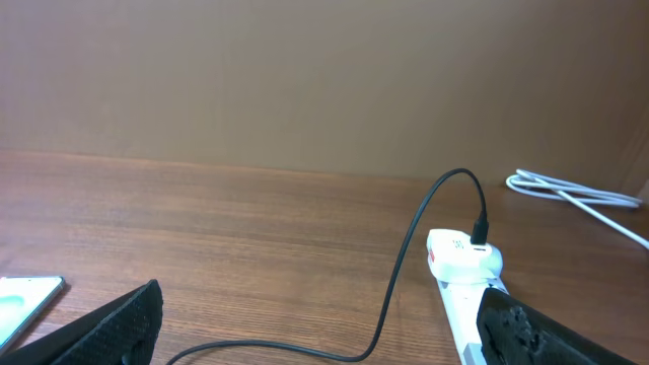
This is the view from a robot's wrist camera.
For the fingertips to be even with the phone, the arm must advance 17.2 centimeters.
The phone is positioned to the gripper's left.
